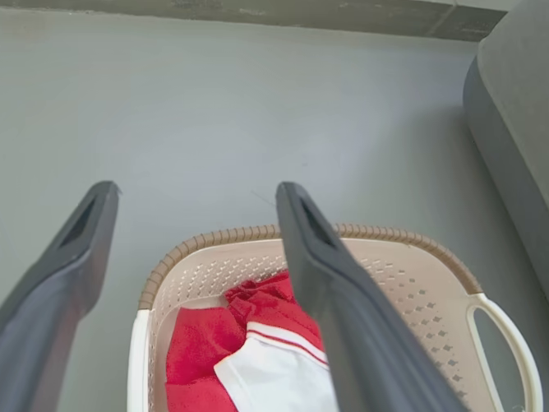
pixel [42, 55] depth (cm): 46
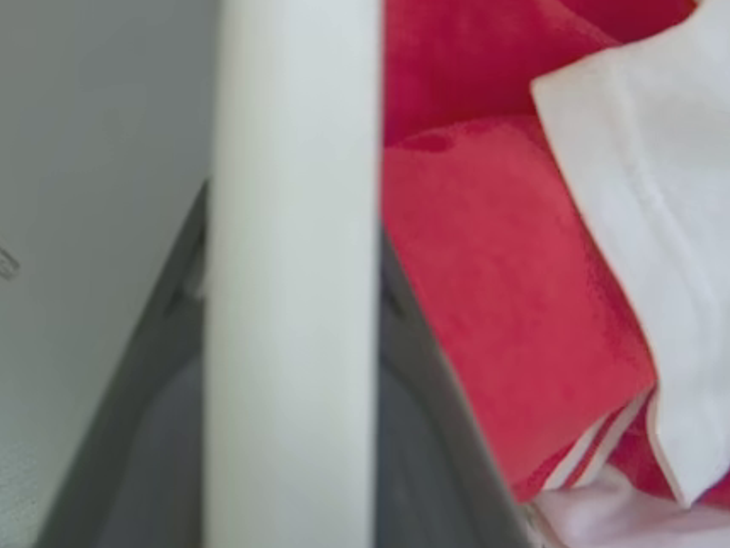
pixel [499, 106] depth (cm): 15
